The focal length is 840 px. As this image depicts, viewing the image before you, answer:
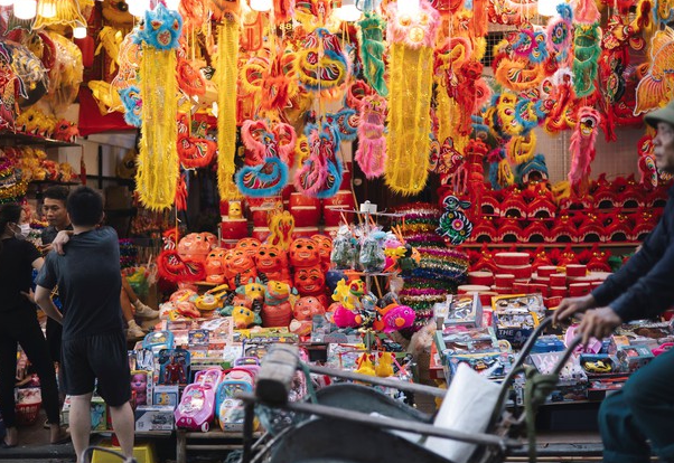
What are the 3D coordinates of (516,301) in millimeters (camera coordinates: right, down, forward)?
(1293, 504, 6048)

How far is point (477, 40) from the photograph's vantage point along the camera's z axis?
7542mm

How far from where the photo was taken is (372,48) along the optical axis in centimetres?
590

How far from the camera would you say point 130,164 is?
38.6 ft

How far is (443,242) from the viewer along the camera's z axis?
7241 millimetres

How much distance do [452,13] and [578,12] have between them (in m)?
0.99

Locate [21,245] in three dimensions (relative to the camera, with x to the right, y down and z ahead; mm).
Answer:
(-1924, 85, 5093)

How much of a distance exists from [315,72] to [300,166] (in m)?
0.84

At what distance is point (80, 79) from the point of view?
27.2 ft

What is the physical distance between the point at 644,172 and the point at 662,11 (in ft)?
4.51

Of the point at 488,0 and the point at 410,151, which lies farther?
the point at 488,0

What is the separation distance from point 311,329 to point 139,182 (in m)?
1.65

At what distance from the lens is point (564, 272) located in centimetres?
700

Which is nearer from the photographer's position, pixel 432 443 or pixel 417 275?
pixel 432 443

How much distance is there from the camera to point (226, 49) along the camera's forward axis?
6.22 m

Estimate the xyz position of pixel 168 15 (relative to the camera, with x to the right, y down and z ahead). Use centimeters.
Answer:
(-117, -150, 579)

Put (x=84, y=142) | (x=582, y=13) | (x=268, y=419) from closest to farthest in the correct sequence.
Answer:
1. (x=268, y=419)
2. (x=582, y=13)
3. (x=84, y=142)

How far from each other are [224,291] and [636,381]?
4.55 meters

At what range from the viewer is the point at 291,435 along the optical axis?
97.1 inches

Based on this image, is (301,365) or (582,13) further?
(582,13)

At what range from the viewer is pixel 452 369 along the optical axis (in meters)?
5.10

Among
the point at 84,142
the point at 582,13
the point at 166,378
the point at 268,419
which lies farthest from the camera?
the point at 84,142

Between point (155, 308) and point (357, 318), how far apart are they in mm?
3696
